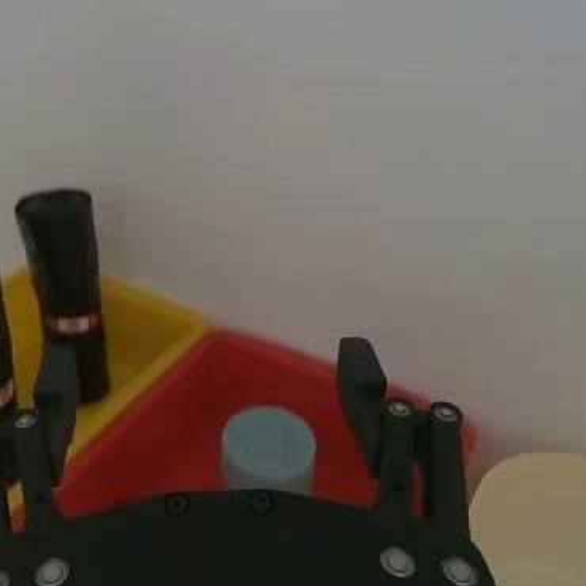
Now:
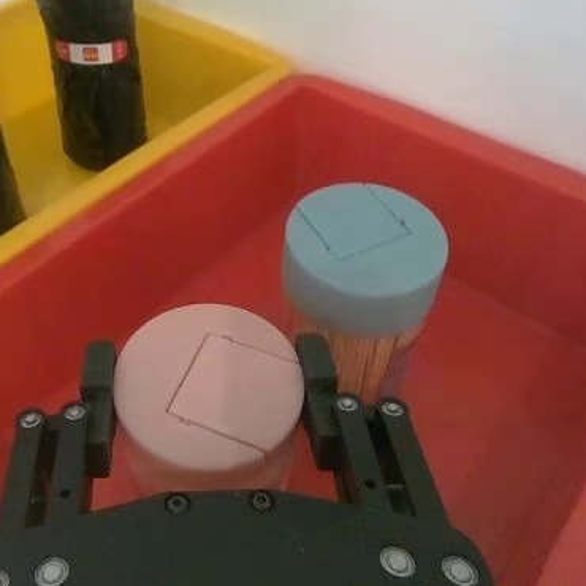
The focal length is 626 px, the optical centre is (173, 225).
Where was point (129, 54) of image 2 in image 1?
[98, 322]
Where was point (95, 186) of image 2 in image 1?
[96, 421]
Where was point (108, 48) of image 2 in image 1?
[85, 319]
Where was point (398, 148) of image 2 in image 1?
[283, 378]
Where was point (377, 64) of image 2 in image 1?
[264, 324]
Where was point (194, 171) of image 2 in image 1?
[156, 406]
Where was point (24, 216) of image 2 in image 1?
hidden
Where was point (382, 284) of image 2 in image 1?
[281, 471]
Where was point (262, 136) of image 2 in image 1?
[196, 375]
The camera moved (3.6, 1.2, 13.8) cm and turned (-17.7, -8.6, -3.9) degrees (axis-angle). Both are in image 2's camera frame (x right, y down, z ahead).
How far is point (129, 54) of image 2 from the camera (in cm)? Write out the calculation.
Match in image 1: (98, 322)
Lens distortion: small
With the camera's turn undone = (98, 322) rotated by (17.7, 8.6, 3.9) degrees = (193, 125)
Shift in y = 125 - 54 = 71 px
Pixels from centre = 125 - 225 = -100 px
Depth = (focal length * move down - pixels from centre * move ahead) / shift = (626 * 1.2 - (-100) * 13.8) / 71 = (751.2 - (-1380)) / 71 = 2131.2 / 71 = 30.0 cm
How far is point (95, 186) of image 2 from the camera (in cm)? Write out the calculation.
Match in image 1: (96, 421)
Lens distortion: small
With the camera's turn undone = (96, 421) rotated by (17.7, 8.6, 3.9) degrees = (186, 218)
Shift in x = 186 - 95 = 91 px
Pixels from centre = 186 - 173 = 13 px
Depth = (focal length * move right - pixels from centre * move ahead) / shift = (626 * 3.6 - 13 * 13.8) / 91 = (2253.6 - 179.4) / 91 = 2074.2 / 91 = 22.8 cm
